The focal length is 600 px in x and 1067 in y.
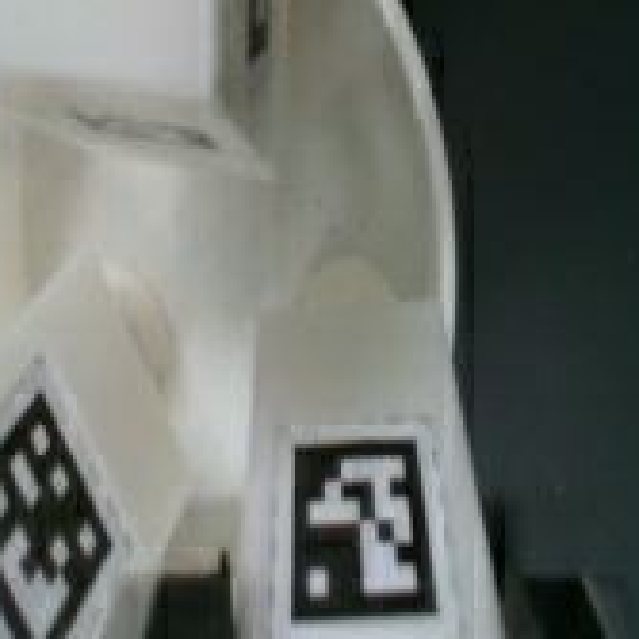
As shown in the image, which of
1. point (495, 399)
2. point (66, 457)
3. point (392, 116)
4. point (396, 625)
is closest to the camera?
point (396, 625)

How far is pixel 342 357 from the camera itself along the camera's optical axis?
95 millimetres

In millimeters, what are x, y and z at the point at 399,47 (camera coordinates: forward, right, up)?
(116, 16, 30)

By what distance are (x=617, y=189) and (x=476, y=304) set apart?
37mm

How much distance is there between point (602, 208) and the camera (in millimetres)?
146

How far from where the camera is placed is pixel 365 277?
0.145m

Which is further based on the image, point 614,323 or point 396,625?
point 614,323

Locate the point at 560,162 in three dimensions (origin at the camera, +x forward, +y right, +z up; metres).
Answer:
(0.145, 0.058, 0.021)

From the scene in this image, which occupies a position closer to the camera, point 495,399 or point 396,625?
point 396,625

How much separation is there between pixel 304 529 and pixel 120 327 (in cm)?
6.2

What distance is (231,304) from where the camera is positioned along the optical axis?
148mm

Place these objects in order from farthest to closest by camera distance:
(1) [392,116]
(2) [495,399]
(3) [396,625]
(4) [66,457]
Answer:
(2) [495,399] → (1) [392,116] → (4) [66,457] → (3) [396,625]

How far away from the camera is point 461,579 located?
0.242 feet

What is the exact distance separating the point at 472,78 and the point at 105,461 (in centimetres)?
9.4

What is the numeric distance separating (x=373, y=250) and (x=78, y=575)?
74 mm

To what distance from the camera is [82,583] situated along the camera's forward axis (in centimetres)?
10.5

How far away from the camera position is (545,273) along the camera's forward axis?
150mm

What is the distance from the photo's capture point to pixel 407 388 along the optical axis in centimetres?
9.0

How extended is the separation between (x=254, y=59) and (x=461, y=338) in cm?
8.8

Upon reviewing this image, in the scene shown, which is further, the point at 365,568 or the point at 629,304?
the point at 629,304

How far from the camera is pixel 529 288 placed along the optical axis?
150 mm

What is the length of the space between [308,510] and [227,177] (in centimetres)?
7.4

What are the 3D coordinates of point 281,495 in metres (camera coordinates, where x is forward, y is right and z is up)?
(0.082, -0.005, -0.013)
